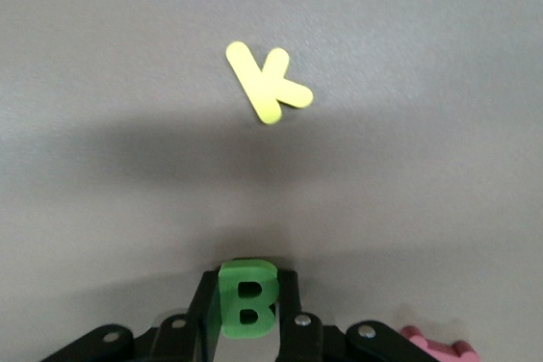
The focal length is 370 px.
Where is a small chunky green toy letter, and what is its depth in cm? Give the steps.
Location: (247, 281)
Edges: (246, 260), (252, 337)
Span in the image = √((252 − 246)² + (337 − 260)²) = 77 px
Actual span ≈ 3.1 cm
Depth = focal length × actual span / span in the image = 370 × 3.1 / 77 = 14.9 cm
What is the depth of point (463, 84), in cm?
14.6
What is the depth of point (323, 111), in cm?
14.9
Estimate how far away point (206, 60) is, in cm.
14.7
